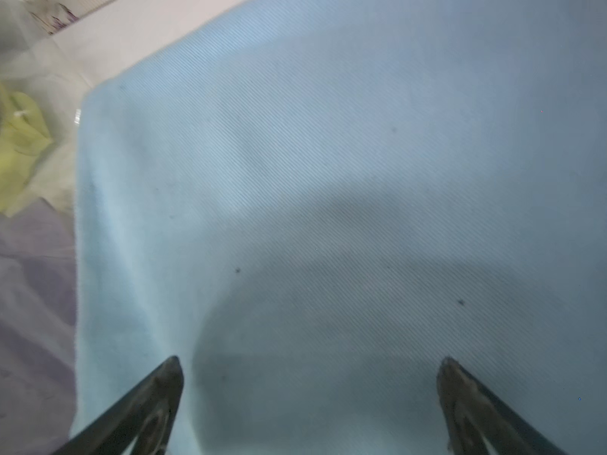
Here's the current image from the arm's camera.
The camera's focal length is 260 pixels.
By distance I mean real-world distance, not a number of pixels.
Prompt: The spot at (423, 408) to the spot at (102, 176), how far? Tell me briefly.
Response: Around 17.6 centimetres, point to point.

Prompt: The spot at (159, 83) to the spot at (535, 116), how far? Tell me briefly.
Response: Around 16.7 centimetres, point to point.

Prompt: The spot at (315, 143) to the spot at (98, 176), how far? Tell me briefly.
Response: Around 11.1 centimetres, point to point.

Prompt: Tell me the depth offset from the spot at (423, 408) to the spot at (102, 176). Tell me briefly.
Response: By about 3.0 centimetres.

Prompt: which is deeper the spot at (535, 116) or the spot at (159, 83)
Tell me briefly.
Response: The spot at (159, 83), I'd say.

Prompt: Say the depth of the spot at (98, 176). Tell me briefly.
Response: Depth: 13.0 centimetres.

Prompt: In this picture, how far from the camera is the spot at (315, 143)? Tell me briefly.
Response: Its depth is about 11.3 centimetres.

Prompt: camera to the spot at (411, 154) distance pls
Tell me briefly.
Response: That's 10.9 centimetres.

